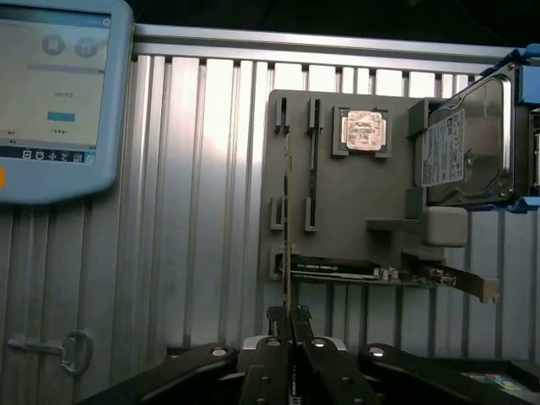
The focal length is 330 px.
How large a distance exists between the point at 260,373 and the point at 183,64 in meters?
0.377

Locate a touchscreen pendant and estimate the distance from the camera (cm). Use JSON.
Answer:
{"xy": [50, 92], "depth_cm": 34.7}

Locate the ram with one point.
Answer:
(287, 212)

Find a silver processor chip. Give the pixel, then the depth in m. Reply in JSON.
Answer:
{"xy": [364, 132], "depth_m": 0.365}

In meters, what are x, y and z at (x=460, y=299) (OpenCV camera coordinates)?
(0.221, 0.108, 0.380)

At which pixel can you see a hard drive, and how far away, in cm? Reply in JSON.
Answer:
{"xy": [469, 143], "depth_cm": 27.4}

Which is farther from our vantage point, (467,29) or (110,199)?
(467,29)

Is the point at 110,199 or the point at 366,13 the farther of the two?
the point at 366,13

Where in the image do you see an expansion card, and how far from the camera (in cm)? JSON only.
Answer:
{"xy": [380, 274], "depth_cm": 30.6}

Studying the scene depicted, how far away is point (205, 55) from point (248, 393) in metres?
0.386

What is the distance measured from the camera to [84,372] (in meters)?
0.362

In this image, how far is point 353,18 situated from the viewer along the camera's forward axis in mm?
1249

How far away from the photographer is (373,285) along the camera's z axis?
37.8 cm

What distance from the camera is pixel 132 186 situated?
37.6cm

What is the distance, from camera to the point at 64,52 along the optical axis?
0.350 meters

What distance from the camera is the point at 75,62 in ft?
1.147

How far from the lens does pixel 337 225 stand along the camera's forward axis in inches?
14.62

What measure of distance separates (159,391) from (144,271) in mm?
313

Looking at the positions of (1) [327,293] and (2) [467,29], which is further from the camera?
(2) [467,29]

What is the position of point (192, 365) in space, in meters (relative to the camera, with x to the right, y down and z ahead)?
(-0.021, 0.043, 0.090)

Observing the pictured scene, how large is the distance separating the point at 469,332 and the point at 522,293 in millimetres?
79

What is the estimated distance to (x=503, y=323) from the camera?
1.245ft
